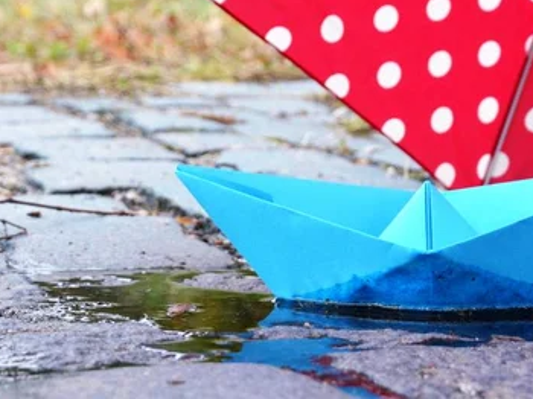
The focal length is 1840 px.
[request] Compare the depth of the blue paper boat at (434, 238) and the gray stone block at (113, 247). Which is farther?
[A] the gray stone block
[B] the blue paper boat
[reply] [A] the gray stone block
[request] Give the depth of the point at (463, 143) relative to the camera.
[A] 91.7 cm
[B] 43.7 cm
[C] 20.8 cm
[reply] [A] 91.7 cm
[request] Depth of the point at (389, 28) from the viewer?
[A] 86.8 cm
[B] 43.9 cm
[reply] [A] 86.8 cm
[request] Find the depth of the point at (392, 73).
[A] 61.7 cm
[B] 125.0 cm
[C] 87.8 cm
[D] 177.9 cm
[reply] [C] 87.8 cm
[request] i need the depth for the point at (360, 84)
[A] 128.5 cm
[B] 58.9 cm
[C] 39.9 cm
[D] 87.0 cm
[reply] [D] 87.0 cm
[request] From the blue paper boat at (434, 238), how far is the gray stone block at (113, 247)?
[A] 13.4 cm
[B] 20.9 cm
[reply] [B] 20.9 cm
